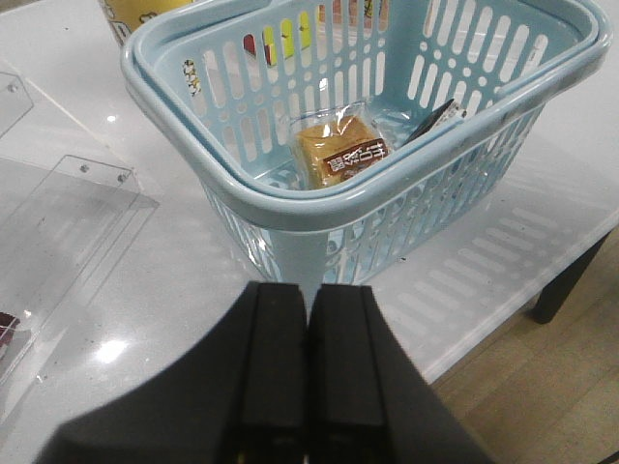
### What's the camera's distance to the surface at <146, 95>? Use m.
The depth is 0.300 m.

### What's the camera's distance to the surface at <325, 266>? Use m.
The depth is 0.329 m.

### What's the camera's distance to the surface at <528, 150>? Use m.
The depth is 0.520 m.

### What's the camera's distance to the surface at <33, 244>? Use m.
The depth is 0.461 m.

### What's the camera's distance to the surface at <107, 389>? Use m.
The depth is 0.371 m.

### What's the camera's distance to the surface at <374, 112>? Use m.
The depth is 0.553 m.

